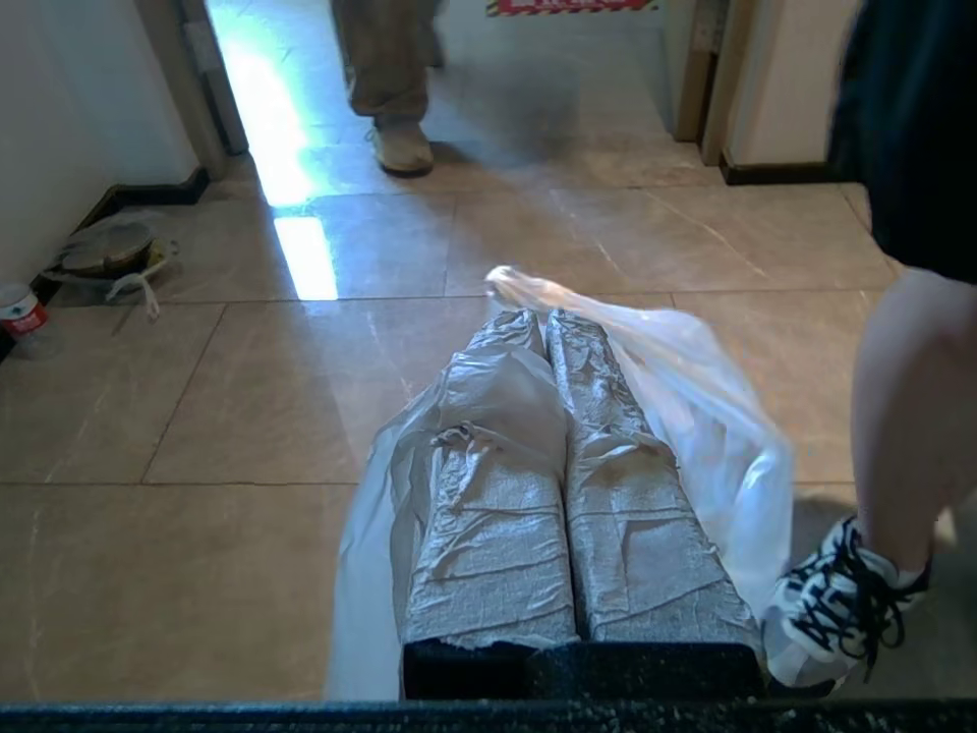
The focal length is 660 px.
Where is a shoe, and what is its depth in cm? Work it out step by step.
Position in the image: (403, 151)
Opposite edges: (396, 118), (407, 175)
Apparent size = √((407 − 396)² + (175 − 118)²) = 58 px
True size ≈ 13.6 cm
Depth = focal length × true size / apparent size = 660 × 13.6 / 58 = 154.8 cm
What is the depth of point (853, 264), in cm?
121.8
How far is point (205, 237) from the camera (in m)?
1.406
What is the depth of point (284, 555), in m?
0.855
